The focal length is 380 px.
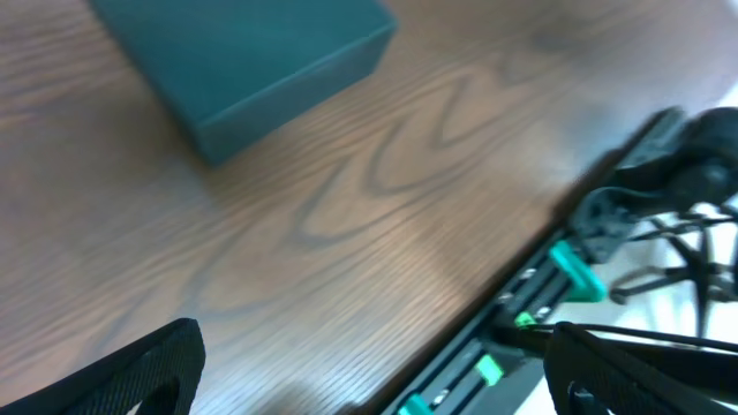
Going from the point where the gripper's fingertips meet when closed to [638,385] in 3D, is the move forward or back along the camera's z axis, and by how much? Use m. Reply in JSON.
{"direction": "back", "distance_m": 0.032}

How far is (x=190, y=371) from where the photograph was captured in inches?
3.58

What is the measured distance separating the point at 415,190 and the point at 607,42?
0.408m

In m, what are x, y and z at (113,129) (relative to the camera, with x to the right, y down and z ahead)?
(-0.231, -0.070, 0.331)

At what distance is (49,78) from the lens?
1.067 ft

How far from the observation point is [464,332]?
0.364 m

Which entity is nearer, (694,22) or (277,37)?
(277,37)

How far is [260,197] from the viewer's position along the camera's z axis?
35.5cm

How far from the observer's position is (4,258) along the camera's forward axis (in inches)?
11.34

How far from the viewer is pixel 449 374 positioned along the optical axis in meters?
0.349

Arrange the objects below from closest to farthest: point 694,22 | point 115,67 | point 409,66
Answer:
1. point 115,67
2. point 409,66
3. point 694,22

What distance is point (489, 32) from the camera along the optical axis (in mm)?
487

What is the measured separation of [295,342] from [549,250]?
28.4cm

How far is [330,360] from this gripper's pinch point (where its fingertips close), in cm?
27.0

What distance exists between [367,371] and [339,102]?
27.3cm

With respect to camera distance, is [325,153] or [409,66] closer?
[325,153]

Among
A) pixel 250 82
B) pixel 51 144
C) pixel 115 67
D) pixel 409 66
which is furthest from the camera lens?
pixel 409 66

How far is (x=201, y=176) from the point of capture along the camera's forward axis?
34.3 cm

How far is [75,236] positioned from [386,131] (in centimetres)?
30.0

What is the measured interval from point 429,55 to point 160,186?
0.328 m

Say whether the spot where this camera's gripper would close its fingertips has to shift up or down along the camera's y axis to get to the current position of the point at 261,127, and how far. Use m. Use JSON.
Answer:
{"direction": "up", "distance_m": 0.107}

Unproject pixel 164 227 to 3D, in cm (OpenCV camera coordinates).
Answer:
(-18.2, 1.7, 32.5)

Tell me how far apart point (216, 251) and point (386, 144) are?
0.664ft

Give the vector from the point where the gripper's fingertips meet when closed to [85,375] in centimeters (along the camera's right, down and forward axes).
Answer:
(-4.8, -0.5, -3.2)

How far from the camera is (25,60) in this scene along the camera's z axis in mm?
324

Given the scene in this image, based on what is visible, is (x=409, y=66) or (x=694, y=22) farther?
(x=694, y=22)

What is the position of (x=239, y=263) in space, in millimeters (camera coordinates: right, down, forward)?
(-120, 50, 337)
